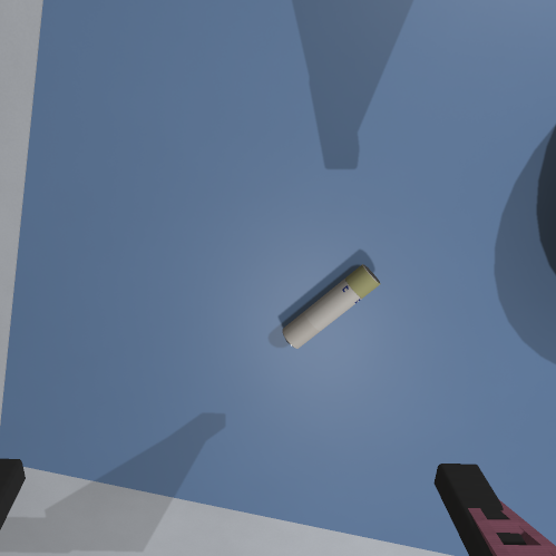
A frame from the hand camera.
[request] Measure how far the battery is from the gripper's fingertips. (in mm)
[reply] 87 mm
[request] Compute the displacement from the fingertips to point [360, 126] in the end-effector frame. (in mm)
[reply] 47 mm right, then 77 mm up, then 84 mm forward
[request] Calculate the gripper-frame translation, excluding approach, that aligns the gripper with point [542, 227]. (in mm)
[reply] 122 mm right, then 38 mm up
